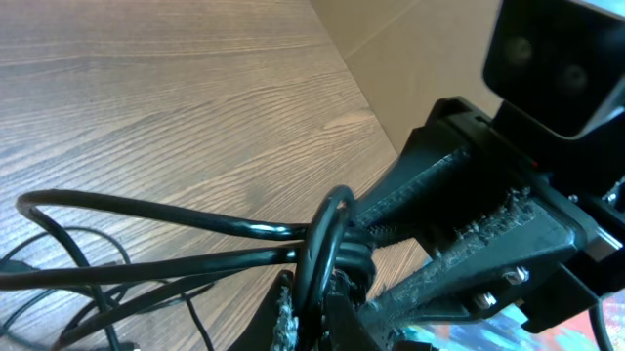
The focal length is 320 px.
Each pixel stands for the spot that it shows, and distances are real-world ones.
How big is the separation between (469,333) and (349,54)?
37.82 inches

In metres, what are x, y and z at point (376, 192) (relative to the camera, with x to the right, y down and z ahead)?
(0.024, 0.006, 0.122)

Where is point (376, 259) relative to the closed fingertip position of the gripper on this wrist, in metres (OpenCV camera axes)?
(0.137, 0.148, 0.589)

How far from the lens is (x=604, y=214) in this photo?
0.114 metres

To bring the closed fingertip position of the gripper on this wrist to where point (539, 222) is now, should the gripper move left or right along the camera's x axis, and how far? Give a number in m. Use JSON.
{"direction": "right", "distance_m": 0.076}

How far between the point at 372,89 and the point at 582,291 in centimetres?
82.9

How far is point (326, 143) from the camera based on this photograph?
2.343 ft

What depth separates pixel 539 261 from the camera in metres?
0.102

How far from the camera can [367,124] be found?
2.849ft

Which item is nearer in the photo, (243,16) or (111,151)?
(111,151)

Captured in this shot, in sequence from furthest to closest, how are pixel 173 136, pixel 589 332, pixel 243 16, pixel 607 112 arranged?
pixel 589 332, pixel 243 16, pixel 173 136, pixel 607 112

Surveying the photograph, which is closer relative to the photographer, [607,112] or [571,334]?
[607,112]

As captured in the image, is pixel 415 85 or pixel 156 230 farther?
pixel 415 85

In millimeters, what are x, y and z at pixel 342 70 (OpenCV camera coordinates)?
(80, -294, 884)

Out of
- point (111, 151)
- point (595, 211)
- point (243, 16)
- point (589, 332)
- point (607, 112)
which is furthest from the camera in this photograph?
point (589, 332)

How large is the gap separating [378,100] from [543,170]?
804mm

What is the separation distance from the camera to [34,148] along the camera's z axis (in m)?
0.351

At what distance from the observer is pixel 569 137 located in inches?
4.09

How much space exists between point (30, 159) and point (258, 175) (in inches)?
11.75

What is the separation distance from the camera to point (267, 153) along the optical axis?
584 millimetres

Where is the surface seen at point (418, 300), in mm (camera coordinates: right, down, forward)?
(34, 41, 102)

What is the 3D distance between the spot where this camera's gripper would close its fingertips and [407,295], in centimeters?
3.2

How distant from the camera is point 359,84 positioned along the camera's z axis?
91.4 cm

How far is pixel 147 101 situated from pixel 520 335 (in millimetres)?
1131

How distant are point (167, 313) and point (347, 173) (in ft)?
1.514

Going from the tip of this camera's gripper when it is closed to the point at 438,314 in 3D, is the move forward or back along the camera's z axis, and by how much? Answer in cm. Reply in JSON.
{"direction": "forward", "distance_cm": 2.9}

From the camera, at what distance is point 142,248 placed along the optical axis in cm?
38.8
